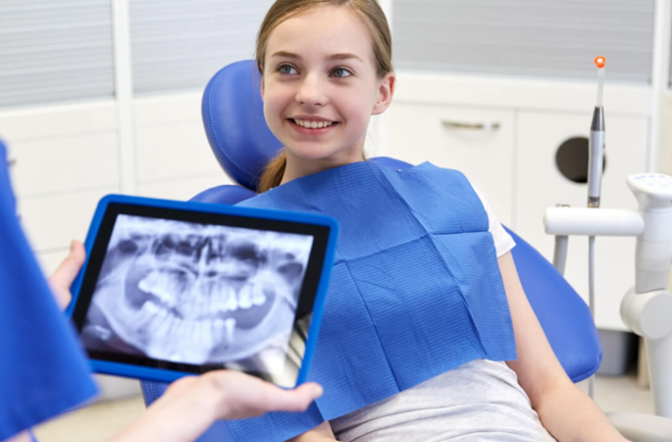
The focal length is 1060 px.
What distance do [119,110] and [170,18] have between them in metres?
0.24

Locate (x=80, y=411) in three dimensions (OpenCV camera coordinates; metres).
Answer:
(-0.61, 0.46, 2.55)

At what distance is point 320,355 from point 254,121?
16.8 inches

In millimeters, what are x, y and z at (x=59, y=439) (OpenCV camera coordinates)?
(-631, 498, 2414)

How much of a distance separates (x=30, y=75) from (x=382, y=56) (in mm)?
1190

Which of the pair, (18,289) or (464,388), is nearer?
(18,289)

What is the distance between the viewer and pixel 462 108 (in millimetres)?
2624

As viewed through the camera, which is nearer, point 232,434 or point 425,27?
point 232,434

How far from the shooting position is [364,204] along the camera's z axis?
53.8 inches

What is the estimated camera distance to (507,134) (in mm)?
2597

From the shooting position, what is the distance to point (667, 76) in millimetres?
2462

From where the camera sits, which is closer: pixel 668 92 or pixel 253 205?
pixel 253 205

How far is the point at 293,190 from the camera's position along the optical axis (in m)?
1.36

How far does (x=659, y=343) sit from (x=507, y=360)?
280 mm

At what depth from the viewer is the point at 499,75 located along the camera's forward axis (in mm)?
2595

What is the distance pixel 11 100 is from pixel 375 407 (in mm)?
1383

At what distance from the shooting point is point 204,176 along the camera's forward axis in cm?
256

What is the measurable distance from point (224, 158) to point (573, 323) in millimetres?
543

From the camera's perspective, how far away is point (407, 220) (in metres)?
1.37

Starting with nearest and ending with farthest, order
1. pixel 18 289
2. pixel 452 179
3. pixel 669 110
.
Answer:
pixel 18 289 < pixel 452 179 < pixel 669 110

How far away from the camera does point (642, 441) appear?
1.32m

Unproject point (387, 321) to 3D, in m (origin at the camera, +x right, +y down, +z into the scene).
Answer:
(0.06, 0.12, 1.29)

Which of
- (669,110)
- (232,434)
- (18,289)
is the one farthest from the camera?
(669,110)
